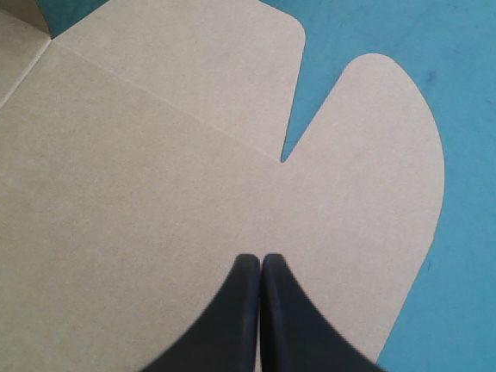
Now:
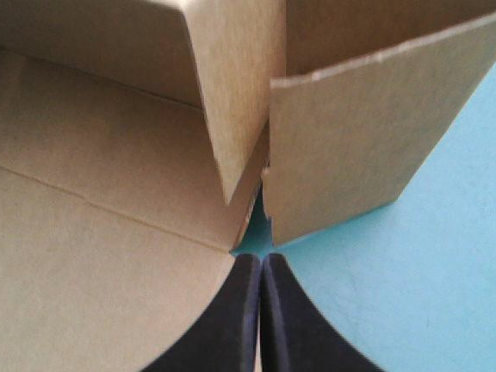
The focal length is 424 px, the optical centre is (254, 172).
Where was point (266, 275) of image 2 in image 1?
on the gripper
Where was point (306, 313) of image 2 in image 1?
on the gripper
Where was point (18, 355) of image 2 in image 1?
out of view
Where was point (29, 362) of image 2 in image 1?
out of view
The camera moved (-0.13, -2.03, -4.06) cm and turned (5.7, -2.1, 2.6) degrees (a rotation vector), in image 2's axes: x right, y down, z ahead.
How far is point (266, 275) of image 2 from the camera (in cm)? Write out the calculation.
In image 1: it moves with the camera, so can't triangulate
Depth ≈ 10.3 cm
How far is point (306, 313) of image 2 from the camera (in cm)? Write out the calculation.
In image 1: it moves with the camera, so can't triangulate
Depth ≈ 8.7 cm
